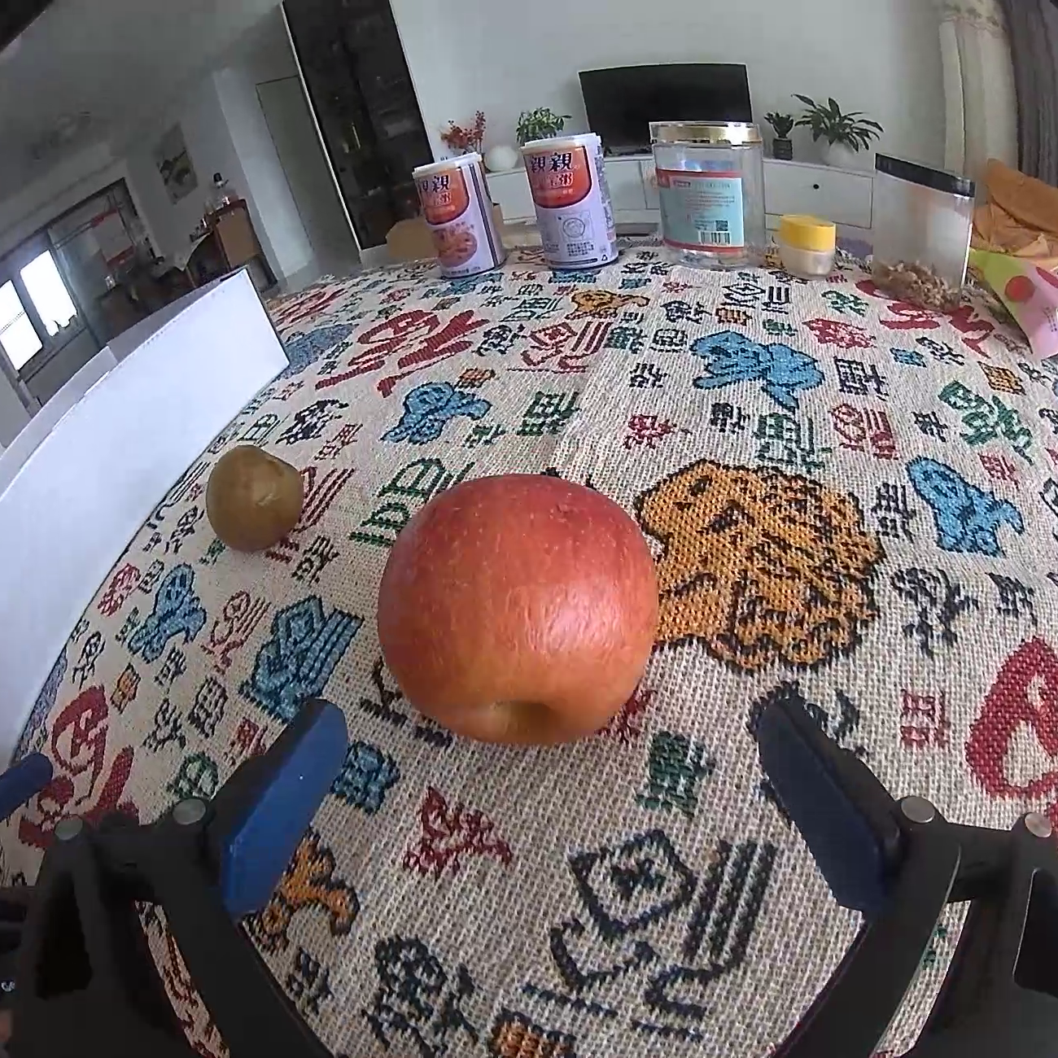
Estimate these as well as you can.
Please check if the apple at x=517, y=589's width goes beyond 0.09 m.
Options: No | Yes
No

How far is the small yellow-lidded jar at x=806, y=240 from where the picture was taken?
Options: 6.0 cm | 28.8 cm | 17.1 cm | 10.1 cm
28.8 cm

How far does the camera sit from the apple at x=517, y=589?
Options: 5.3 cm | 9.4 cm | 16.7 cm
9.4 cm

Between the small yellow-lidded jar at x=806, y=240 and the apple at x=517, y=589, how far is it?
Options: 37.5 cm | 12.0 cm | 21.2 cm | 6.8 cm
37.5 cm

